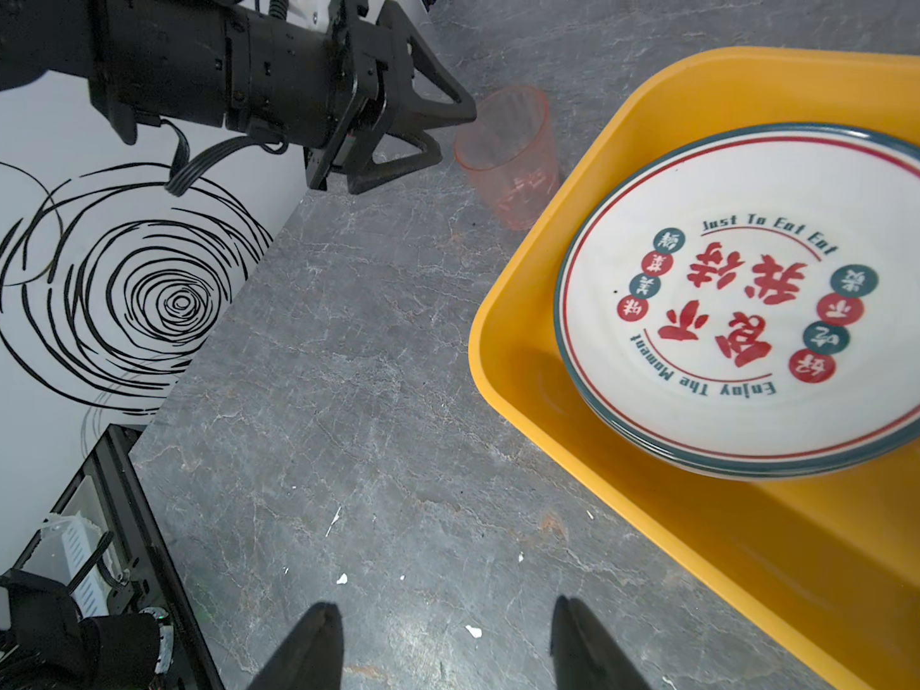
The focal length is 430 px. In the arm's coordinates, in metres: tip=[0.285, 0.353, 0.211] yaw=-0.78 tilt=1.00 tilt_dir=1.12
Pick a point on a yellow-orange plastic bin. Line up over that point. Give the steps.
Yellow-orange plastic bin: at (814, 552)
Spot straight below the gripper: (590, 606)
Error right in the picture ≈ 0.115 m
Error up in the picture ≈ 0.022 m
Picture right, in the arm's axes = (cos(yaw), sin(yaw)) = (cos(-0.78), sin(-0.78)) = (0.711, -0.703)
Picture up, in the arm's axes = (-sin(yaw), cos(yaw)) = (0.703, 0.711)
Move = error right × picture right + error up × picture up = 0.115 × (0.711, -0.703) + 0.022 × (0.703, 0.711) = (0.097, -0.065) m
New position = tip + move = (0.285, 0.353) + (0.097, -0.065) = (0.382, 0.288) m
Length of the move = √(0.097² + (-0.065)²) = 0.117 m
Lined up to begin with (within 0.02 m)? 0.117 ≥ 0.02, so no
